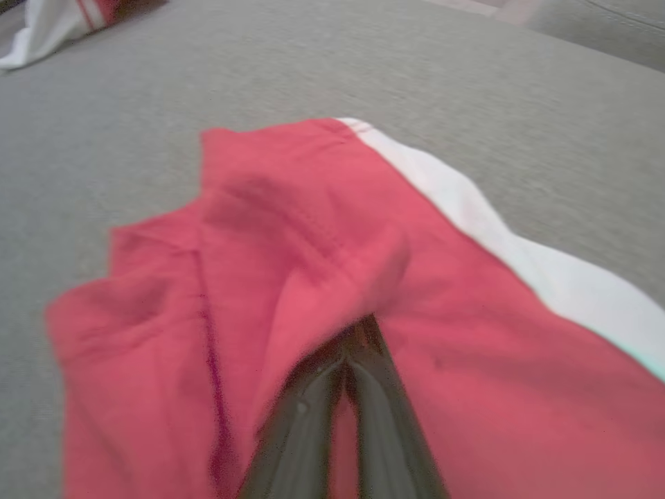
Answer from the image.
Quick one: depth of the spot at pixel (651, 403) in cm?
9.2 centimeters

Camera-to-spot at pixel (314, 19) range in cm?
26.7 centimeters

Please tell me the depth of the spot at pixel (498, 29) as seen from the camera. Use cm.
22.7 centimeters

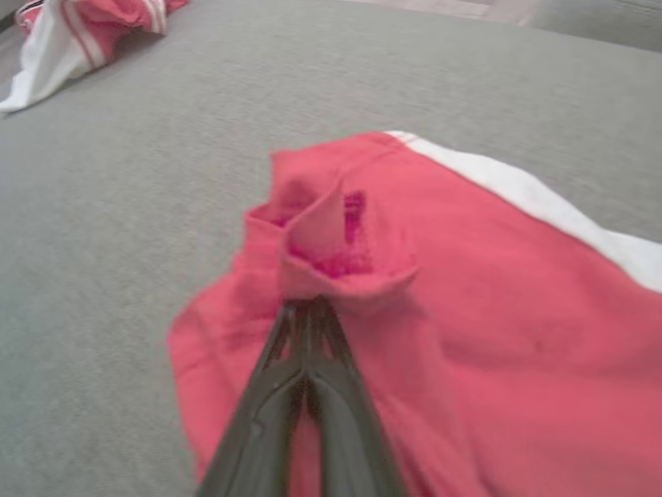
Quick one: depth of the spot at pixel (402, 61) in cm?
25.4 centimeters

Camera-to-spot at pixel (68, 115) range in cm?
29.5 centimeters

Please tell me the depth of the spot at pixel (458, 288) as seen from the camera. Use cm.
13.5 centimeters

